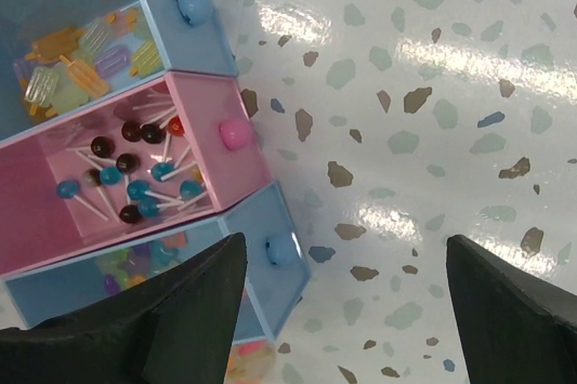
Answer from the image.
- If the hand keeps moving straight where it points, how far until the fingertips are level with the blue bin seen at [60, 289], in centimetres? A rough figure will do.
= 5
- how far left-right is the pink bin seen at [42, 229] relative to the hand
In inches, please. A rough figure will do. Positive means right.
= -8
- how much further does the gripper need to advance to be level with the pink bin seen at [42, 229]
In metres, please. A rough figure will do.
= 0.09
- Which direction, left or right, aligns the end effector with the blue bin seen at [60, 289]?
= left
